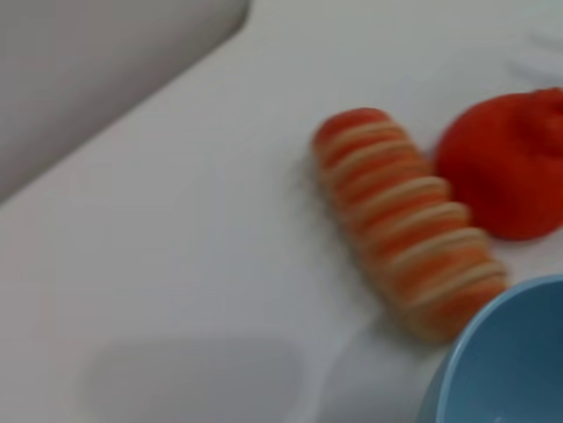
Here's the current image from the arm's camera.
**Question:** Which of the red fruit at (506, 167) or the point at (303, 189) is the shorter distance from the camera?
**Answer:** The red fruit at (506, 167).

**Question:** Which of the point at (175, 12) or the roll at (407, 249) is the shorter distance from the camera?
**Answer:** The roll at (407, 249).

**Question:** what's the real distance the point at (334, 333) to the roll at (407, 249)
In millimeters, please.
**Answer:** 58 mm.

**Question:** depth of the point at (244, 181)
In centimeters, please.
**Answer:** 33.5 cm.

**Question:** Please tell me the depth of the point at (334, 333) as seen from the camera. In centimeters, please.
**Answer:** 27.9 cm.

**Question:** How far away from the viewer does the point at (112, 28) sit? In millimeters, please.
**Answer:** 350 mm.

